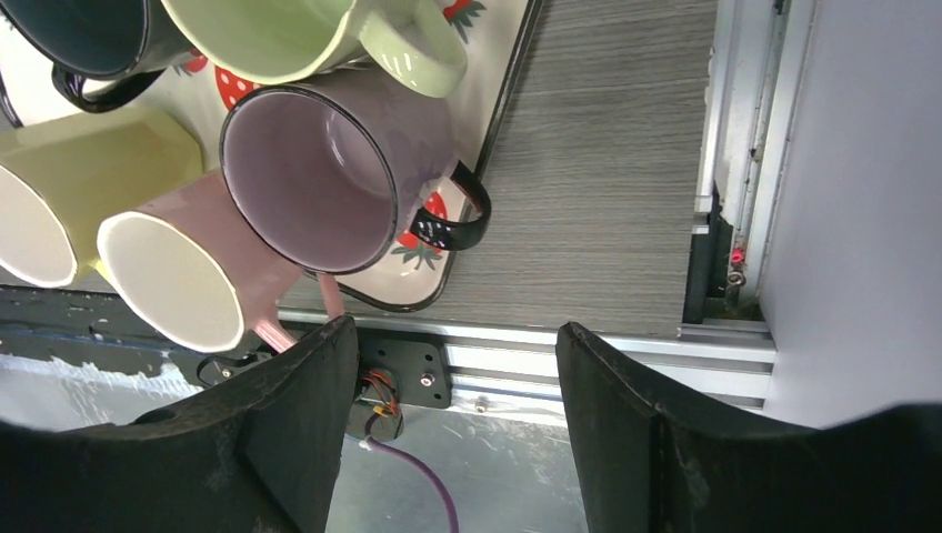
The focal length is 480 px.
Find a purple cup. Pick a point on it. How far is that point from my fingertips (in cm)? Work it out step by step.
Where the fingertips would meet: at (455, 330), depth ~ 14.9 cm
Purple cup: at (338, 156), depth ~ 23.1 cm
Forward = object depth - fingertip depth = 23.1 - 14.9 = 8.2 cm
Right of the fingertips ~ -5.8 cm
Down from the fingertips ~ -7.4 cm
Distance = sqrt(forward**2 + right**2 + down**2) = sqrt(8.2**2 + (-5.8)**2 + (-7.4)**2) = 12.5 cm
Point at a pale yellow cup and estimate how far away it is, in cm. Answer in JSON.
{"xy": [87, 163], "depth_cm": 24.8}
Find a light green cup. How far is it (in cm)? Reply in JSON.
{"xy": [279, 41], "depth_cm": 18.1}
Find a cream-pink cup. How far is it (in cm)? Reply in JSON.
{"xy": [201, 278], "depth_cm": 20.8}
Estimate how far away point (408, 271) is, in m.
0.34
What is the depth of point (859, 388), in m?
0.20
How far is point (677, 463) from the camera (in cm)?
6.6
